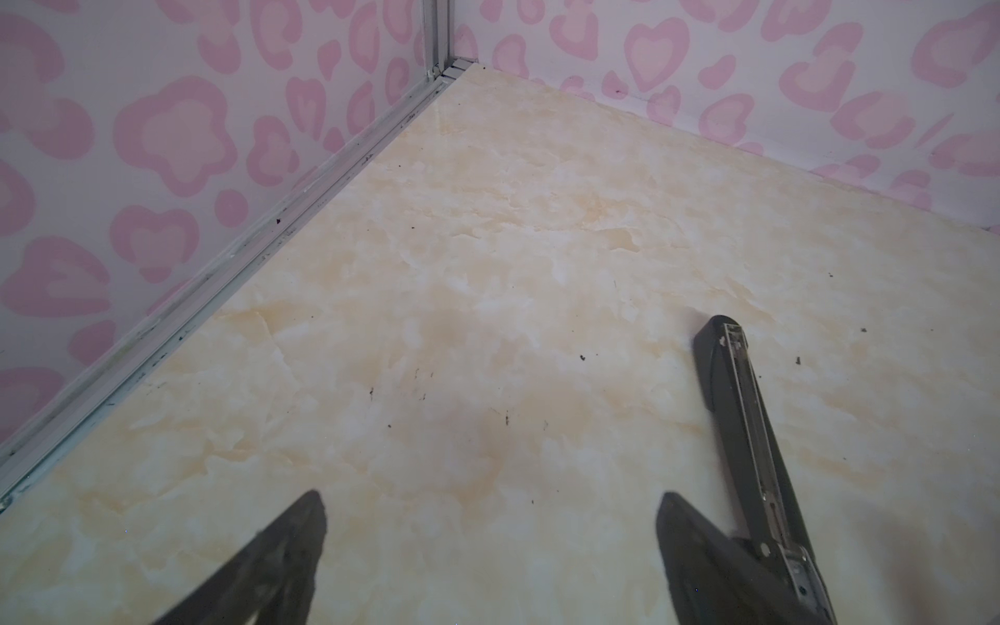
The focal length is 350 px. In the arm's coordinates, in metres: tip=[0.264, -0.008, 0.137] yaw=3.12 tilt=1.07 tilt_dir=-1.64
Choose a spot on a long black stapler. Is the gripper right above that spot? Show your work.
Long black stapler: at (742, 423)
Spot straight below the gripper: (461, 544)
Offset right in the image: about 0.177 m
Offset up in the image: about 0.060 m
Image right, in the arm's axes = (cos(yaw), sin(yaw)) = (cos(3.12), sin(3.12)) = (-1.000, 0.022)
Image up, in the arm's axes = (-sin(yaw), cos(yaw)) = (-0.022, -1.000)
Move = offset right * image right + offset up * image up = 0.177 * (-1.000, 0.022) + 0.060 * (-0.022, -1.000) = (-0.178, -0.056) m
Target = tip + move = (0.264, -0.008) + (-0.178, -0.056) = (0.086, -0.064) m
Distance to move = sqrt((-0.178)^2 + (-0.056)^2) = 0.187 m
Lined up (within 0.02 m)? 0.187 >= 0.02, so no
